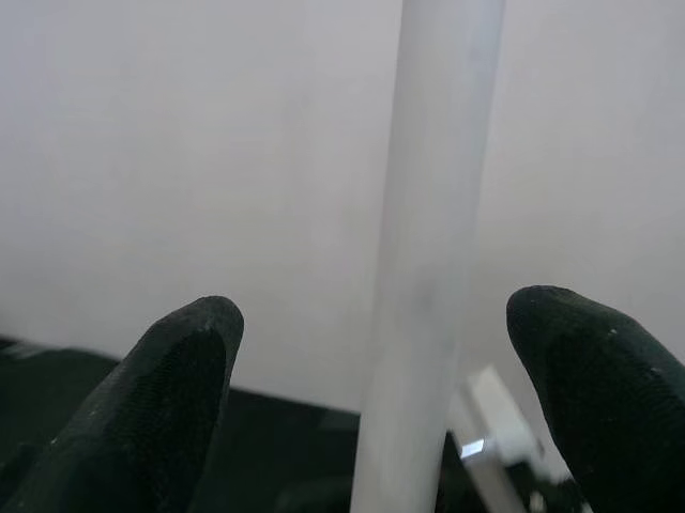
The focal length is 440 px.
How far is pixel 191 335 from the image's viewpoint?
0.076m

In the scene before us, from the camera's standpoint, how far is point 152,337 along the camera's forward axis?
7.5 centimetres

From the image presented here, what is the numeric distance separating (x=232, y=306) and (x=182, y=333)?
2.6 cm

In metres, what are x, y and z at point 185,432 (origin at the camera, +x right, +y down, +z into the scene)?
(-0.026, 0.028, 0.069)

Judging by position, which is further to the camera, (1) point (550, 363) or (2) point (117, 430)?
(1) point (550, 363)

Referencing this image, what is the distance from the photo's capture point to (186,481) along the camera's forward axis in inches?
2.71

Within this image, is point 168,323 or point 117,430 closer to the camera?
point 117,430

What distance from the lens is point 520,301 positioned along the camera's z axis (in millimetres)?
96

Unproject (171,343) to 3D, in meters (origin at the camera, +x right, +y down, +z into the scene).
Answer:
(-0.030, 0.015, 0.072)

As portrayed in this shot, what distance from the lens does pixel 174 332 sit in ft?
0.248

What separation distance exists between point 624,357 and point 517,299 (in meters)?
0.031

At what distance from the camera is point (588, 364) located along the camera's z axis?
7.3 centimetres

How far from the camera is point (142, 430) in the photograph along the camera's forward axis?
0.198ft

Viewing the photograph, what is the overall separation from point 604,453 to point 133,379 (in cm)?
7.5

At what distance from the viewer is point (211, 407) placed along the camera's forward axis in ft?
0.259

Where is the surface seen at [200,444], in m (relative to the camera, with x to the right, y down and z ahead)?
(-0.026, 0.033, 0.074)

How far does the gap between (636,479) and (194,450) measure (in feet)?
0.224

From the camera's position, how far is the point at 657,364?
2.56 inches

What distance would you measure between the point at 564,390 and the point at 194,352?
6.7 centimetres

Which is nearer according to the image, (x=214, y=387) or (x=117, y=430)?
(x=117, y=430)
